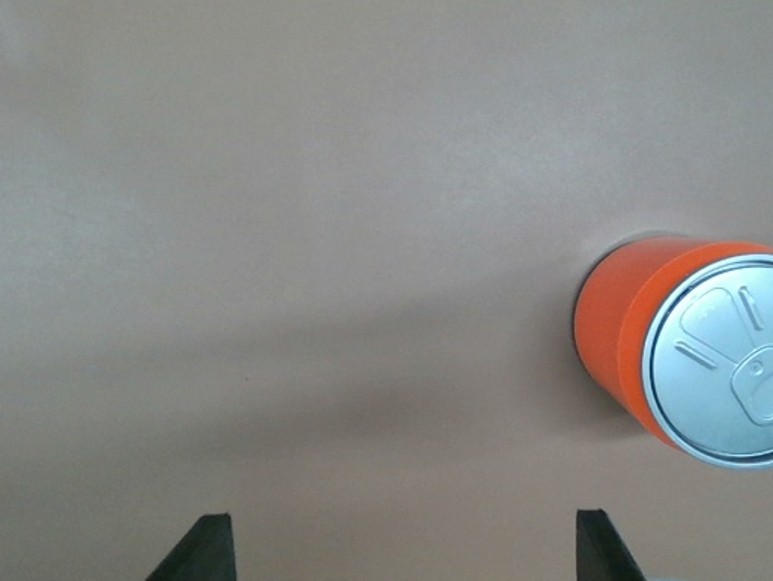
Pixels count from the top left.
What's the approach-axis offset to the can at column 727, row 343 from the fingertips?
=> 26.9 centimeters
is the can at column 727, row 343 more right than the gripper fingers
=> yes
